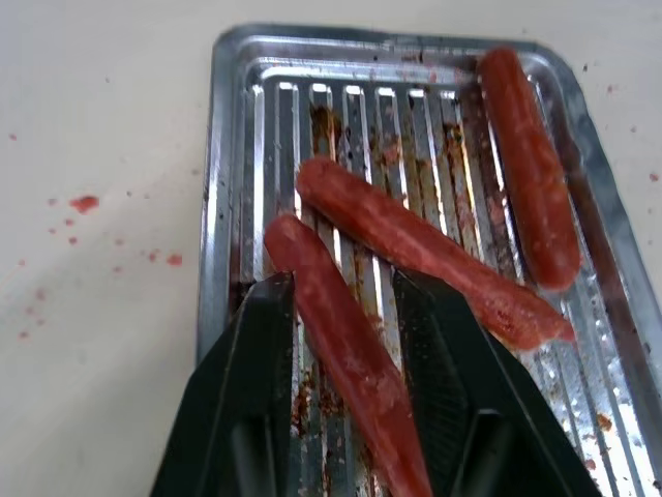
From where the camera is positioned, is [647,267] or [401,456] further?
[647,267]

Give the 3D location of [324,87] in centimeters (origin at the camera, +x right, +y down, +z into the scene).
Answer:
(0.0, -6.0, 15.3)

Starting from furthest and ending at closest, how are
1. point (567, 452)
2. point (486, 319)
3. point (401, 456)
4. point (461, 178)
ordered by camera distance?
1. point (461, 178)
2. point (486, 319)
3. point (401, 456)
4. point (567, 452)

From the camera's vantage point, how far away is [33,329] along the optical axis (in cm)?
11.9

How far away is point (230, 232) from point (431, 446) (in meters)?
0.085

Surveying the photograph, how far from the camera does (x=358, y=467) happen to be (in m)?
0.112

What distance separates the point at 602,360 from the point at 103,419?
0.486 ft

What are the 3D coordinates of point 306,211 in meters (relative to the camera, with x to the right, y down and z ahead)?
(-0.006, -0.012, 0.136)

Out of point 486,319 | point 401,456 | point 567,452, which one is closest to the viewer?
point 567,452

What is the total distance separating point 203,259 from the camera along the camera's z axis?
4.84 inches

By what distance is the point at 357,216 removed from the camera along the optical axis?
0.128 meters

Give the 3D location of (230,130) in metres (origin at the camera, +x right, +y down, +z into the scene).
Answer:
(-0.032, -0.040, 0.140)

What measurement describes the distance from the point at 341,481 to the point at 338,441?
10mm

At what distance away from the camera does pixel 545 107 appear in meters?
0.162

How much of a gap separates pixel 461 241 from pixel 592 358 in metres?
0.053

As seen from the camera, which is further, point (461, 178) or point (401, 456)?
point (461, 178)

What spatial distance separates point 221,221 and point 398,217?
5.5 cm

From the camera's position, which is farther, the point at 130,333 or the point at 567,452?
the point at 130,333

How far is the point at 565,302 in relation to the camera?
5.19 inches

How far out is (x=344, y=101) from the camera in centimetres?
15.2

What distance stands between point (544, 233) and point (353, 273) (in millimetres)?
63

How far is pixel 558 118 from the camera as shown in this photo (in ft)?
0.519

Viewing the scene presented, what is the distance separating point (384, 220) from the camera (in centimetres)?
12.7
